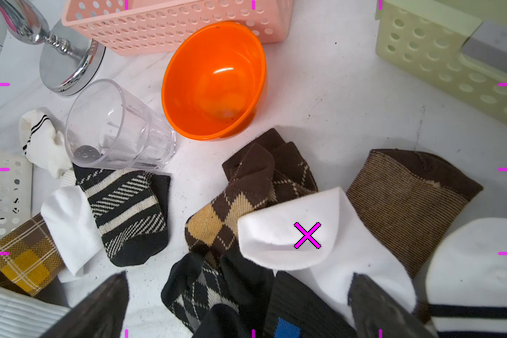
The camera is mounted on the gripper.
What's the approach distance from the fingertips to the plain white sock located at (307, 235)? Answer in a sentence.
The approach-axis offset between the TCP and the plain white sock located at (307, 235) is 6.2 centimeters.
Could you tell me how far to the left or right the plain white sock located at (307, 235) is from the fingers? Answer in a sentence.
The arm's lateral step to align the jaws with the plain white sock located at (307, 235) is 4.8 centimeters to the right.
